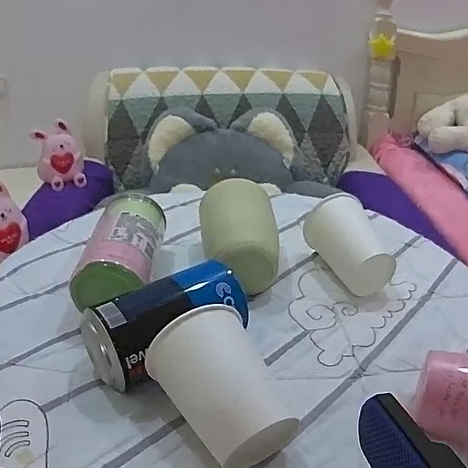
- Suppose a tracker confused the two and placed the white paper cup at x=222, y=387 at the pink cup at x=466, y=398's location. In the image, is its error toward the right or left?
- right
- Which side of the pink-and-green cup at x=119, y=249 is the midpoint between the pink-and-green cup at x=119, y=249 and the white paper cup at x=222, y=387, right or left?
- right
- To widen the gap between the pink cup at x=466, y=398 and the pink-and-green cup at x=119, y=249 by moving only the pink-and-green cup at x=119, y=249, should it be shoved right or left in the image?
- left
